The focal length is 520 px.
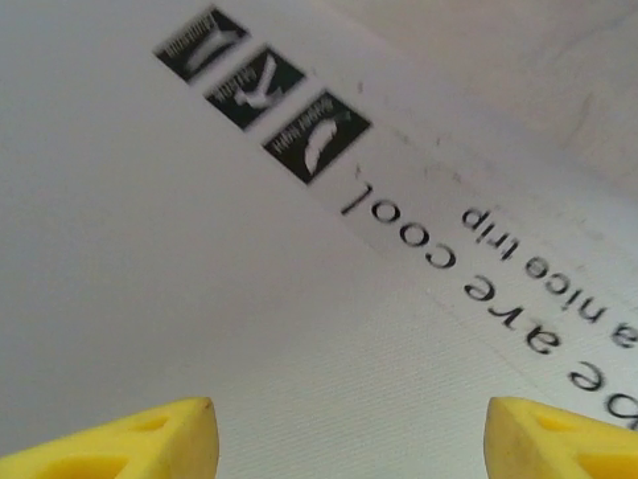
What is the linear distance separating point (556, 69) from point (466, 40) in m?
0.081

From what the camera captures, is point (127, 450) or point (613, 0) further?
point (613, 0)

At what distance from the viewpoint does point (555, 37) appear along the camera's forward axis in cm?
43.7

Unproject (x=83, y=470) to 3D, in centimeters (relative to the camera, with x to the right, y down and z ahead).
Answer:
(-3.2, 3.2, 7.3)

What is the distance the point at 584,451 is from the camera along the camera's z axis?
68 mm

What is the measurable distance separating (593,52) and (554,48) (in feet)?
0.107

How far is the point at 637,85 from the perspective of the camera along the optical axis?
40.5 centimetres

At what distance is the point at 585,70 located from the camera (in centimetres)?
41.8

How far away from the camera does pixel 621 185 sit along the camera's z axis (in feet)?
1.215

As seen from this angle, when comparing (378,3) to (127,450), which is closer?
(127,450)

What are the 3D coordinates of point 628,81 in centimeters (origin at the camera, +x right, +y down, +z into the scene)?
(25.5, -13.0, 40.8)

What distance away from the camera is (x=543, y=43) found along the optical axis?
0.436m

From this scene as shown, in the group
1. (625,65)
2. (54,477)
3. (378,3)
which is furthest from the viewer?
(378,3)

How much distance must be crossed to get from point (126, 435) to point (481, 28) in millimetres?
467

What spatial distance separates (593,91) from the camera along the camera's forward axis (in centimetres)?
40.8

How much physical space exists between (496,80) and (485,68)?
0.016m

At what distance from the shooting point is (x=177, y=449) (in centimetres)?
7.6

